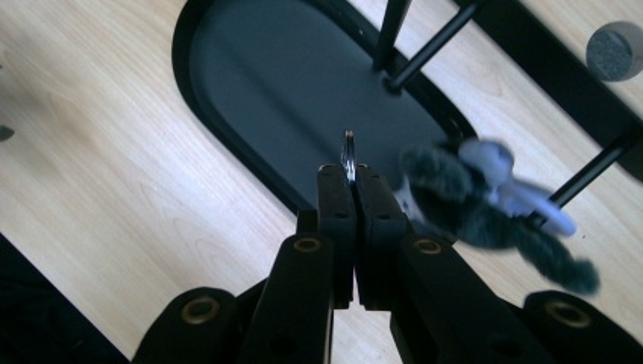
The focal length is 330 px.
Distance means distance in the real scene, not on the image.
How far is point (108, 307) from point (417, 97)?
355 mm

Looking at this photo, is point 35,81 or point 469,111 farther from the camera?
point 35,81

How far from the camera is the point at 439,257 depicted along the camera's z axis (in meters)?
0.069

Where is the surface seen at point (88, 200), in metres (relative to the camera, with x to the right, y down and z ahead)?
(-0.225, 0.019, 0.318)

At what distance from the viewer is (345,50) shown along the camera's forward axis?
0.949ft

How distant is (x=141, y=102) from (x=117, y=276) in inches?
6.71

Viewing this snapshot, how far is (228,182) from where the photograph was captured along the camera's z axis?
0.306m

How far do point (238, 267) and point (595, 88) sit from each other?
0.286 m

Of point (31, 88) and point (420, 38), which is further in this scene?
point (31, 88)

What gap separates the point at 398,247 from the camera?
0.076 metres

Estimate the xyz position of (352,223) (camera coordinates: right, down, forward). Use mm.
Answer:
(8, 10, 79)

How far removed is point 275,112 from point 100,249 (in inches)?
8.54

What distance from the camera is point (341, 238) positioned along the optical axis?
8.0 centimetres

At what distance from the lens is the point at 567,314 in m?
0.057

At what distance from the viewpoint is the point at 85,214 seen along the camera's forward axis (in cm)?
31.9

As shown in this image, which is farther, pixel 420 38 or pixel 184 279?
pixel 184 279

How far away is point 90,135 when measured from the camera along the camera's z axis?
1.031ft

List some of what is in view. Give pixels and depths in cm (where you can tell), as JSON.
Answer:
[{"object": "thin metal ring", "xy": [349, 155]}, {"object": "charm", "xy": [493, 205], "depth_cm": 15.3}, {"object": "tray", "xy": [249, 84], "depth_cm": 29.7}]
